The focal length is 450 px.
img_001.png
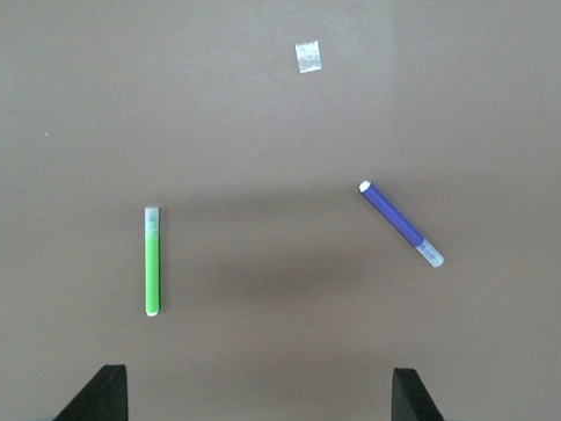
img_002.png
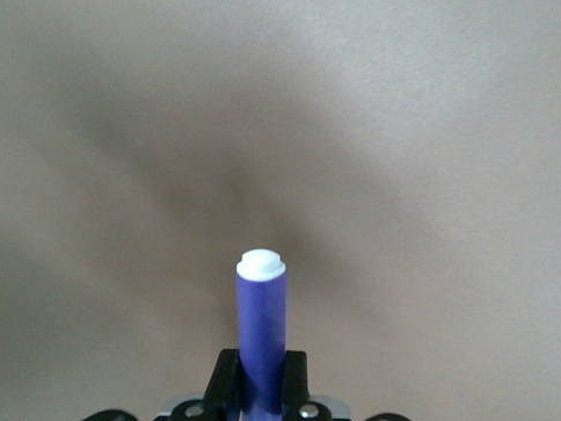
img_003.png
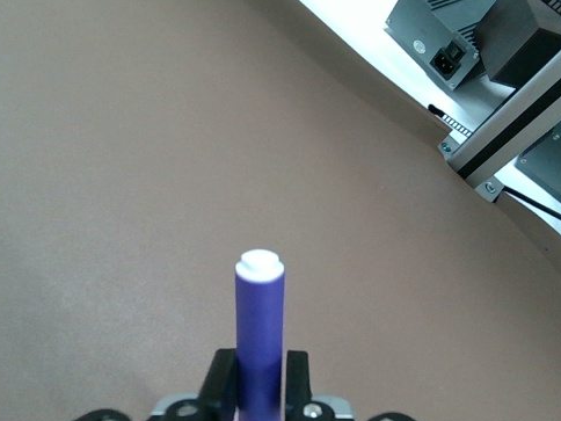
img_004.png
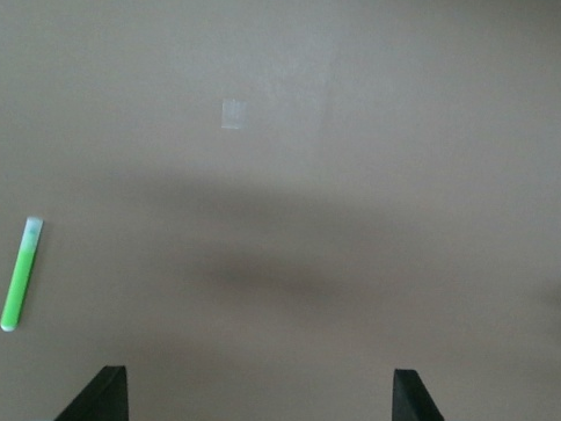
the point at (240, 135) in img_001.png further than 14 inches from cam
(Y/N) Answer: Y
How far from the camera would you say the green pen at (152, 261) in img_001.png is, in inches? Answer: 21 inches
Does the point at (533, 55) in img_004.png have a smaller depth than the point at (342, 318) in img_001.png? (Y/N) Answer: Y
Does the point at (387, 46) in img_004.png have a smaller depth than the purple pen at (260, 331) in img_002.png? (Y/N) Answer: N
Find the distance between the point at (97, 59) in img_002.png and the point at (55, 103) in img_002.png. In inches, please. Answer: 1 inch
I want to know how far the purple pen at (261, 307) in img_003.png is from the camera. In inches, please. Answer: 5 inches
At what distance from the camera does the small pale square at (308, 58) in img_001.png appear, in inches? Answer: 19 inches
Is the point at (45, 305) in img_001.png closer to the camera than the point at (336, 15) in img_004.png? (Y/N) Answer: N
